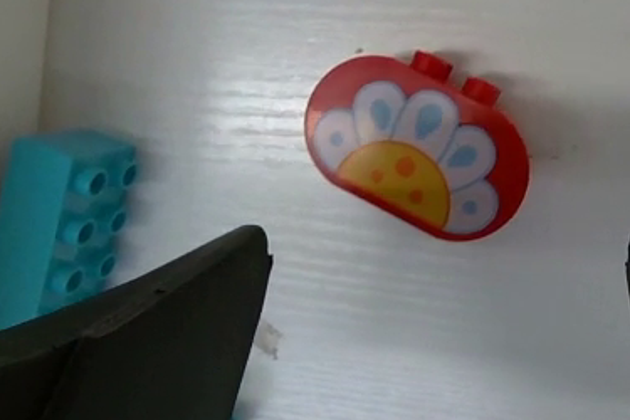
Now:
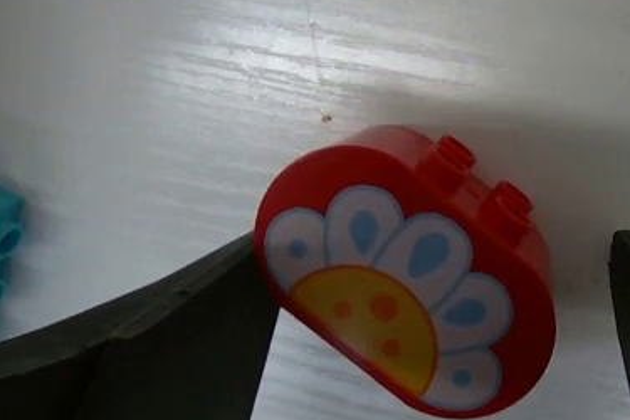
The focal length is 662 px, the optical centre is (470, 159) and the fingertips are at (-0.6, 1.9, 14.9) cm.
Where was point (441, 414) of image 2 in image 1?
[459, 238]
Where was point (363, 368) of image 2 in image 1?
[400, 217]
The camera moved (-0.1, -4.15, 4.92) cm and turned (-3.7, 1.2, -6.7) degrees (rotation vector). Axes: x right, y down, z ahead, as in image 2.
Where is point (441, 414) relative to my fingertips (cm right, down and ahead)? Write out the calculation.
In image 1: (459, 238)
Lens distortion: small
Without the rotation = (459, 238) rotated by (3.7, -1.2, 6.7) degrees = (439, 192)
Shift in y = 192 - 414 = -222 px
Pixels from centre = 192 - 159 = 33 px
Depth = (focal length × move down - pixels from centre × move ahead) / shift = (662 × (-4.15) - 33 × 4.92) / (-222) = (-2747.3 - 162.36) / (-222) = -2909.66 / (-222) = 13.1 cm
Right of the camera = (x - centre x) × depth / focal length = (441 - 470) × 13.1 / 662 = -0.6 cm
Down from the camera = (y - centre y) × depth / focal length = (414 - 159) × 13.1 / 662 = 5.0 cm
Offset = (right, down, depth) - fingertips = (-0.6, 5.0, 13.1) - (-0.6, 1.9, 14.9) = (0.0, 3.1, -1.8) cm
Between the fingers? maybe
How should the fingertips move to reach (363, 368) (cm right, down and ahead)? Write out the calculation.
In image 1: (400, 217)
Lens distortion: small
Without the rotation = (400, 217) rotated by (3.7, -1.2, 6.7) degrees = (382, 165)
Shift in y = 165 - 368 = -203 px
Pixels from centre = 165 - 159 = 6 px
Depth = (focal length × move down - pixels from centre × move ahead) / shift = (662 × (-4.15) - 6 × 4.92) / (-203) = (-2747.3 - 29.52) / (-203) = -2776.82 / (-203) = 13.7 cm
Right of the camera = (x - centre x) × depth / focal length = (363 - 470) × 13.7 / 662 = -2.2 cm
Down from the camera = (y - centre y) × depth / focal length = (368 - 159) × 13.7 / 662 = 4.3 cm
Offset = (right, down, depth) - fingertips = (-2.2, 4.3, 13.7) - (-0.6, 1.9, 14.9) = (-1.6, 2.4, -1.2) cm
Between the fingers? maybe
